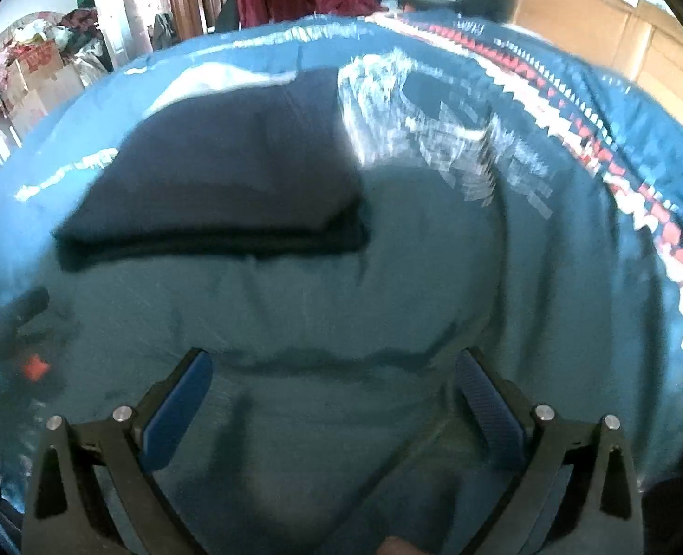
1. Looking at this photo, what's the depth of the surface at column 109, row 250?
17.8 cm
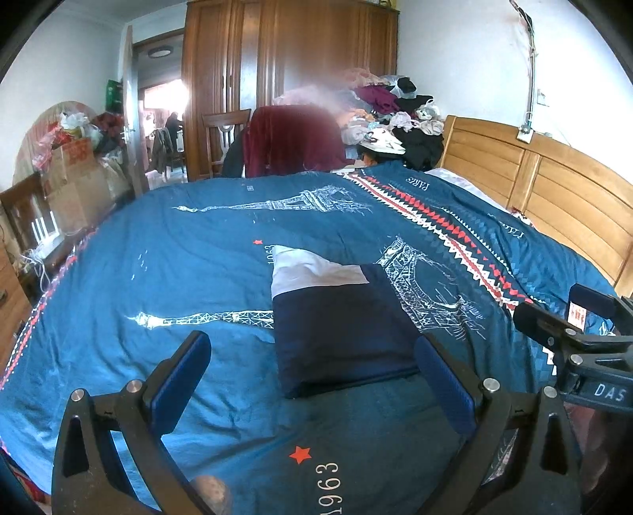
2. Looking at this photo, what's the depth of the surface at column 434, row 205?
92.0 cm
